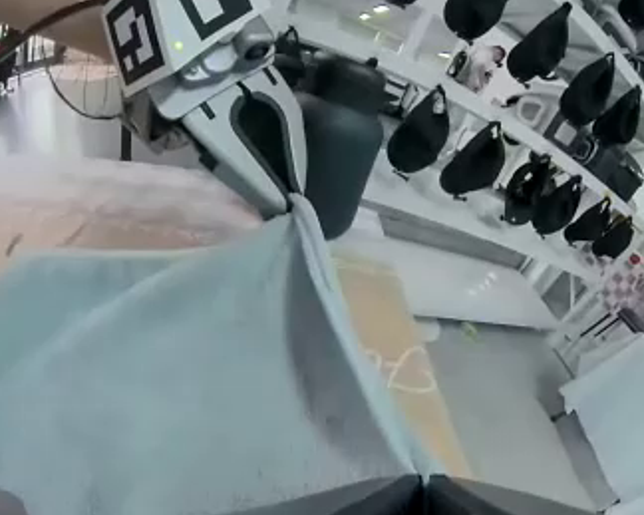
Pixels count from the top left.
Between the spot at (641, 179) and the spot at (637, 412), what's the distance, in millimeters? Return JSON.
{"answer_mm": 1300}
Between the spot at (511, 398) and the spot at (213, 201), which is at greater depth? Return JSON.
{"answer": "spot at (511, 398)"}
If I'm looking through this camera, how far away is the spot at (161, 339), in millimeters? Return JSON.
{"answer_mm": 226}
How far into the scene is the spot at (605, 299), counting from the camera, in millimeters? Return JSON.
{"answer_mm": 1450}
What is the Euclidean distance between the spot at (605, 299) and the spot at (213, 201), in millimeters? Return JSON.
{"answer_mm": 2334}
